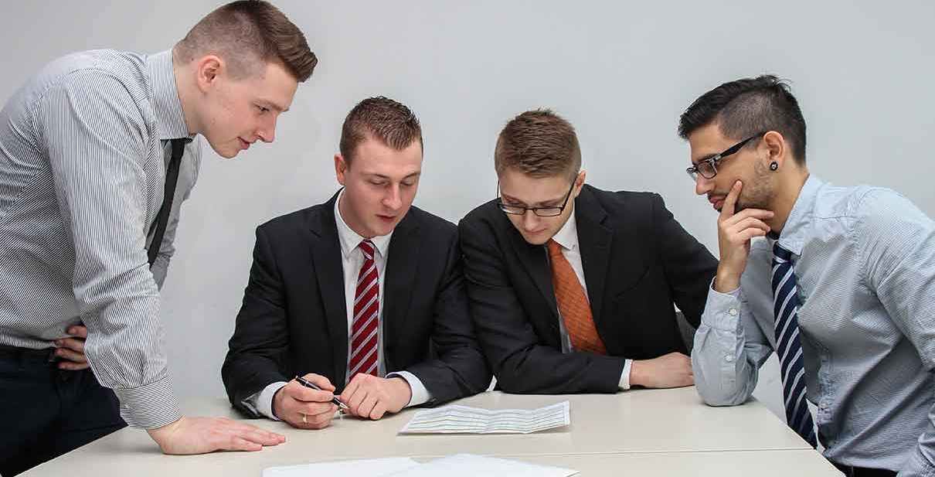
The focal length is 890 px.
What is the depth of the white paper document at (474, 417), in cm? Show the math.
Edge pixels: (406, 421), (570, 416)
True size: about 36.2 cm
Size in the image = sqrt((570 - 406)^2 + (421 - 416)^2) = 164 px
Depth = focal length * true size / size in the image = 890 * 36.2 / 164 = 196.5 cm
